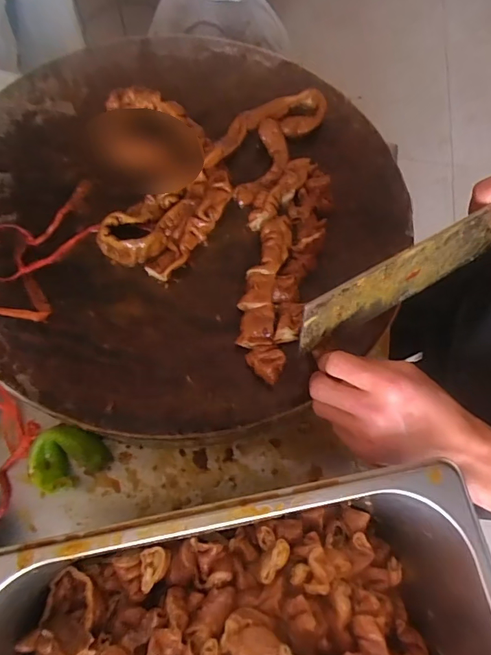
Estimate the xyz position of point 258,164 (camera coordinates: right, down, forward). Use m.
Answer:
(0.014, -0.178, 0.467)

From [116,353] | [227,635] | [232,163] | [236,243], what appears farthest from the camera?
[232,163]

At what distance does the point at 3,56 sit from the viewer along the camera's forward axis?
61.8cm

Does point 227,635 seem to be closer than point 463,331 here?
Yes

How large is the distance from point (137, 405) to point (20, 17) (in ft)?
2.324

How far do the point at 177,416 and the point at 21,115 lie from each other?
362 mm

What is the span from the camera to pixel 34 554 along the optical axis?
0.817ft

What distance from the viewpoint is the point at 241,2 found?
60.4 centimetres

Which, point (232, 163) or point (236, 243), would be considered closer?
point (236, 243)

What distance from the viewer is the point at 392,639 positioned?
324 millimetres

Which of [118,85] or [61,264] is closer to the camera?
[61,264]

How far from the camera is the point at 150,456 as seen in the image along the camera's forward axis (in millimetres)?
418

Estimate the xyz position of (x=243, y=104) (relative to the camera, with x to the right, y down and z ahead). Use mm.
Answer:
(-2, -257, 493)

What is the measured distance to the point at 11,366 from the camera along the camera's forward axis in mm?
360

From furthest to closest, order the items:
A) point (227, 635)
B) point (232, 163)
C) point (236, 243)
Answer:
point (232, 163) → point (236, 243) → point (227, 635)

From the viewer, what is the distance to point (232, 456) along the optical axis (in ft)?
1.390

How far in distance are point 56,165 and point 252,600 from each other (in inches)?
17.10

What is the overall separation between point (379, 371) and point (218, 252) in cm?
18.9

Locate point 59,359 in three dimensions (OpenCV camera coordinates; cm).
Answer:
(-15.7, 2.7, 36.2)

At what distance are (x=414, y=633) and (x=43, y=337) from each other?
38.0 centimetres

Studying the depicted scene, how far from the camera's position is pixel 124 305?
1.254ft

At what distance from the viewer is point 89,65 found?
19.03 inches

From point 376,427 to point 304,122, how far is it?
33.2cm
